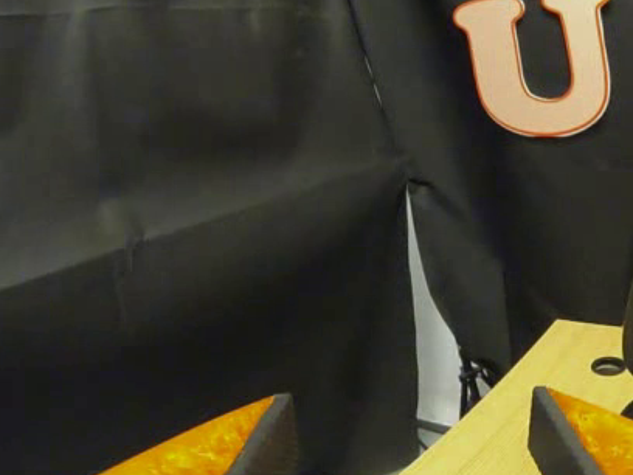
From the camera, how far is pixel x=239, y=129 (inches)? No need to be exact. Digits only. 32
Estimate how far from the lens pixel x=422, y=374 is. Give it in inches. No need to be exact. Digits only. 57
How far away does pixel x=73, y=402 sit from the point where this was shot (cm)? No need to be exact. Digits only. 60
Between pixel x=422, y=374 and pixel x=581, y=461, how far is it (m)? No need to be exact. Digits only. 1.43
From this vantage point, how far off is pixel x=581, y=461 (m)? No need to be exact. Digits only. 0.10
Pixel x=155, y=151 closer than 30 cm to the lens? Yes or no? no
